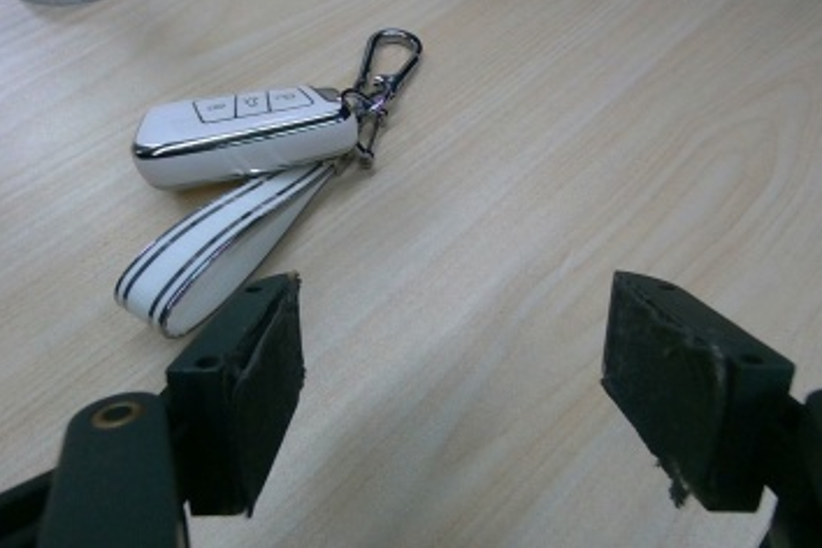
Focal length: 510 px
Q1. What is the length of the key fob at column 254, row 133 at its widest or tallest, whichever is longer? Report lengths in mm.
A1. 65

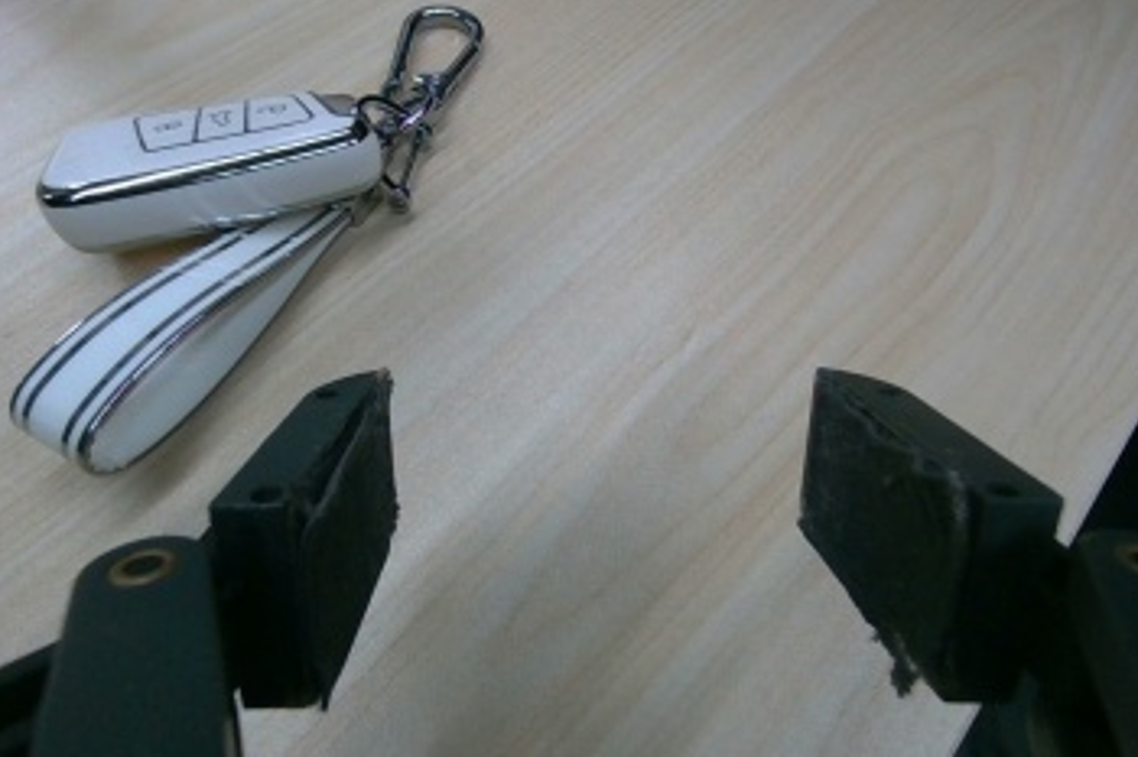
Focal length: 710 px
Q2. What is the length of the fob at column 160, row 177 at its widest or tallest, whichever is longer? Report lengths in mm.
A2. 65

